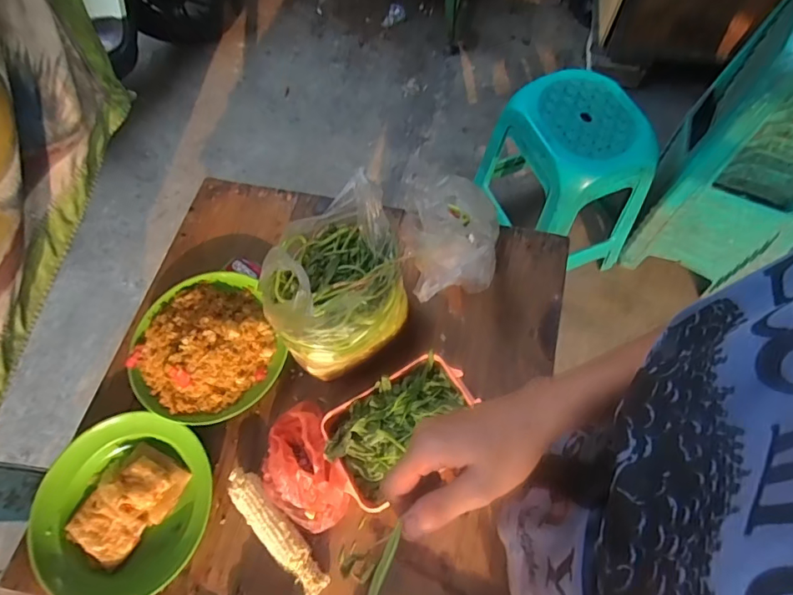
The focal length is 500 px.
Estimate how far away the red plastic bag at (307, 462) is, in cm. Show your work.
Edge pixels: (282, 413), (325, 531)
Actual size ≈ 14.5 cm
Size in the image = √((325 − 282)² + (531 − 413)²) = 126 px
Distance from the camera = focal length × actual size / size in the image = 500 × 14.5 / 126 = 57.5 cm
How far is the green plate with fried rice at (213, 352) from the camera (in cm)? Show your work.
Edge pixels: (128, 352), (287, 352)
Actual size ≈ 21.5 cm
Size in the image = 287 − 128 = 159 px
Distance from the camera = focal length × actual size / size in the image = 500 × 21.5 / 159 = 67.6 cm
